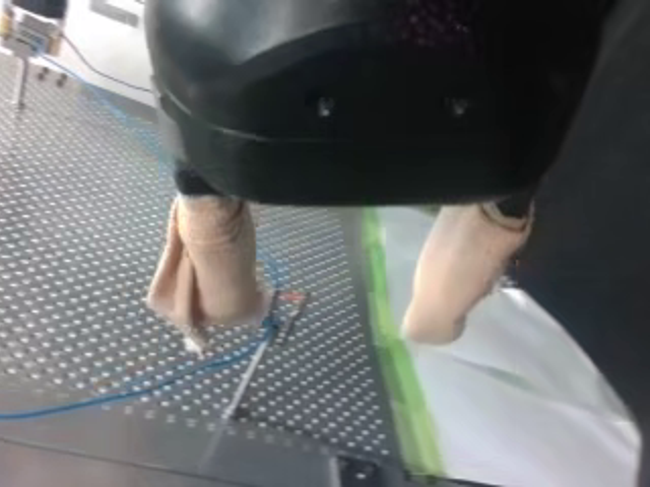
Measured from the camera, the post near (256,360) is 58 cm away.
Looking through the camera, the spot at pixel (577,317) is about 107 cm away.
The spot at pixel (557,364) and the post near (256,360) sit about 59 cm from each other.
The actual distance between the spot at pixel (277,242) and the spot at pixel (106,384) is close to 38 cm.
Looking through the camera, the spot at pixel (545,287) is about 113 cm away.
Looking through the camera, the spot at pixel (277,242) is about 91 cm away.
